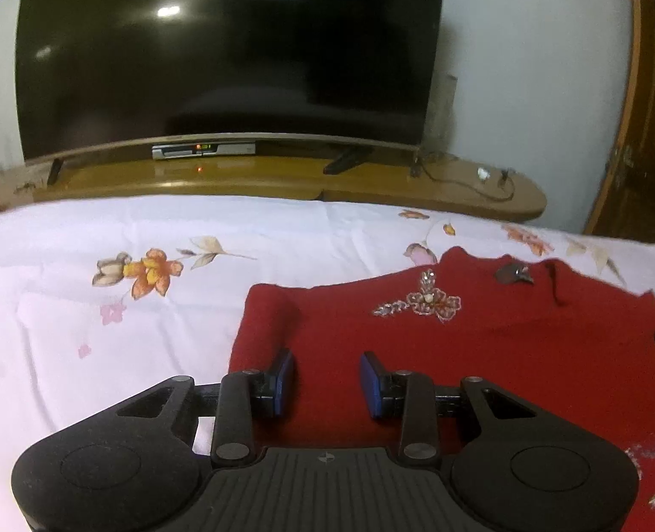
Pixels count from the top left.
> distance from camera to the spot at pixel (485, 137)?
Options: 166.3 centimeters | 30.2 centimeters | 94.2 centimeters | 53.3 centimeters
94.2 centimeters
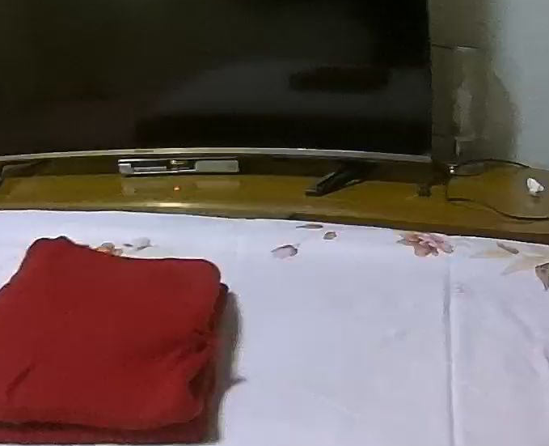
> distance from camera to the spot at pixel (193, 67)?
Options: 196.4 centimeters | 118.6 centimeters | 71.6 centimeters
118.6 centimeters
